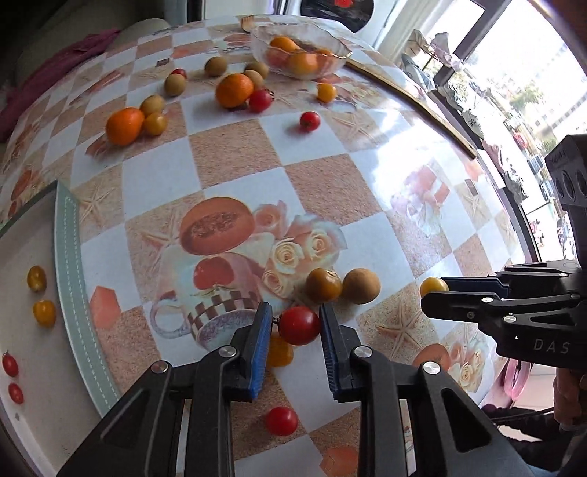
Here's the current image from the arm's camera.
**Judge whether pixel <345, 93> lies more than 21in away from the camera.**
Nope.

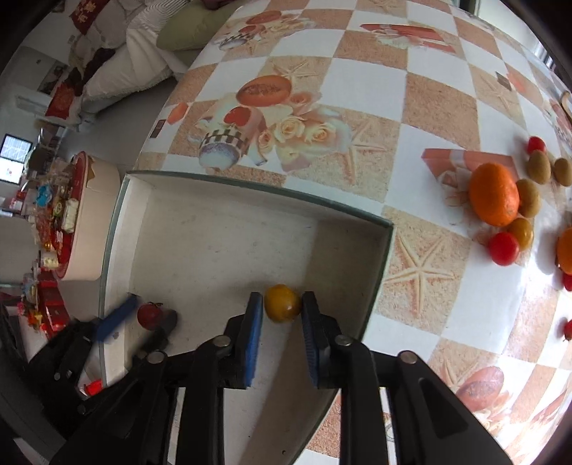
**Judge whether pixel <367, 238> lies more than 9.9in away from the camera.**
Nope.

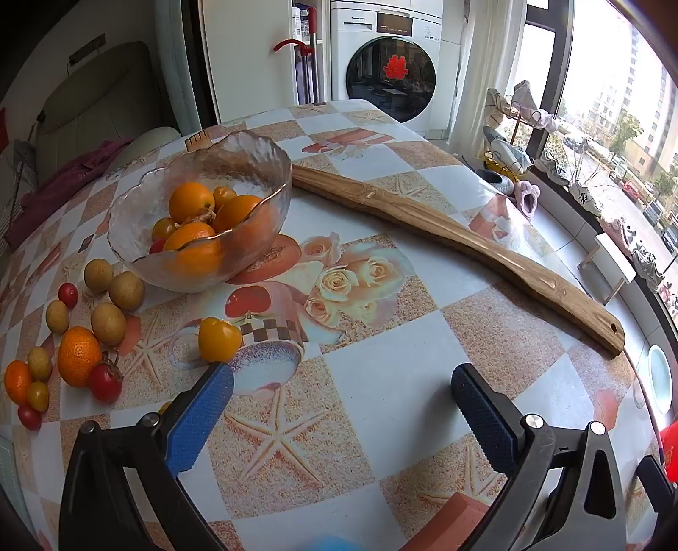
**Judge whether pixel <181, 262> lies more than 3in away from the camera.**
Yep.

